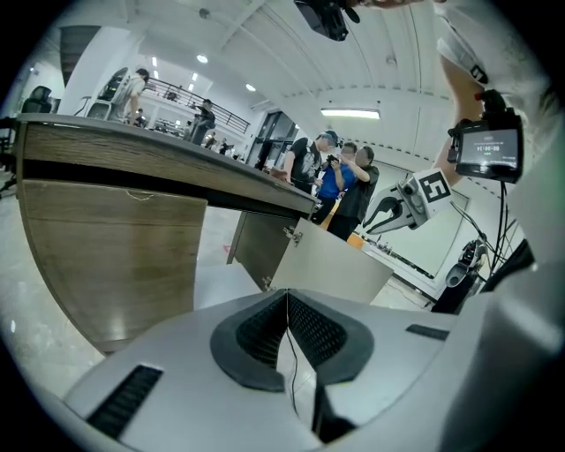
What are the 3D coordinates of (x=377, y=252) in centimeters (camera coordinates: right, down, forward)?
(229.2, 66.7, 289.8)

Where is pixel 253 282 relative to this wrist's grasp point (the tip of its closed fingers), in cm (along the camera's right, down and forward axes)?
(-18.2, 26.6, 59.6)

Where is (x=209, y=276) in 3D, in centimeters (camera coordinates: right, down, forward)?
(-38.7, 26.6, 61.0)

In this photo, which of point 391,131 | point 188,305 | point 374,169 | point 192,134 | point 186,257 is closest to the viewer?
point 186,257

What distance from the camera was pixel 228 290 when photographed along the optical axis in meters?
0.591

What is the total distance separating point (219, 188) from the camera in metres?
0.244

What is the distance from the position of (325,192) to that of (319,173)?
0.750ft

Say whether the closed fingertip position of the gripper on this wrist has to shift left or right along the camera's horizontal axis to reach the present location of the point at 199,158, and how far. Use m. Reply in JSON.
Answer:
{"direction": "left", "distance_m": 0.154}

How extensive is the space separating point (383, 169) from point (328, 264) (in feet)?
14.132

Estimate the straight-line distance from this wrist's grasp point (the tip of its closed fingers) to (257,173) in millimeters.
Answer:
253

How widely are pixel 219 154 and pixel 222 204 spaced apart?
4.17 inches

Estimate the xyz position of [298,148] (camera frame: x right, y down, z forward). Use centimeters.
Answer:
(14.2, -78.3, 125.2)

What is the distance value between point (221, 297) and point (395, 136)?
13.589ft

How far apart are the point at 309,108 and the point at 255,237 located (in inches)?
137.30

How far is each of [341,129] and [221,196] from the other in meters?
4.132

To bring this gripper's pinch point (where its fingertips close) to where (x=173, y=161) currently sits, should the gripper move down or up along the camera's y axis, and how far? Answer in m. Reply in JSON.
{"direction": "up", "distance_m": 0.155}

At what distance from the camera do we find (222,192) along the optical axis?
25.9cm

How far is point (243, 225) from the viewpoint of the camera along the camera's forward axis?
797mm

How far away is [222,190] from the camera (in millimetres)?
250

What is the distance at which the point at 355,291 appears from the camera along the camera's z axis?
0.368 meters

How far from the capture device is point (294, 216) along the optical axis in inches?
18.98

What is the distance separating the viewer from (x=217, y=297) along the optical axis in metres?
0.524

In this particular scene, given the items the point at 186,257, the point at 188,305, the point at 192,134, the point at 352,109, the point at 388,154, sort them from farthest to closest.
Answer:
1. the point at 388,154
2. the point at 352,109
3. the point at 192,134
4. the point at 188,305
5. the point at 186,257

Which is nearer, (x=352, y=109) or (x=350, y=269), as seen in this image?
(x=350, y=269)

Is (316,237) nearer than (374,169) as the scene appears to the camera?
Yes

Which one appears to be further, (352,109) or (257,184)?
(352,109)

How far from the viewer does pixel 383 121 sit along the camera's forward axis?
1986 mm
